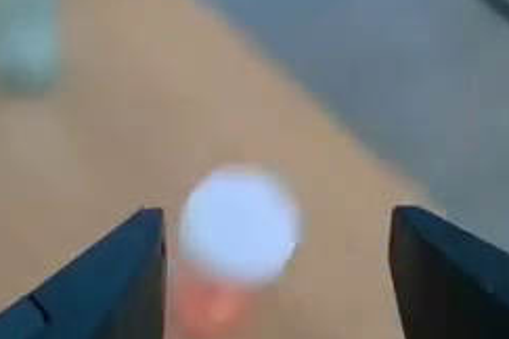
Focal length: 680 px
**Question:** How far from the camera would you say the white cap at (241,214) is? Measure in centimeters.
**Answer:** Approximately 15.3 cm.

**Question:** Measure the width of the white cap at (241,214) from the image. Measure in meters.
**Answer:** 0.026 m wide.

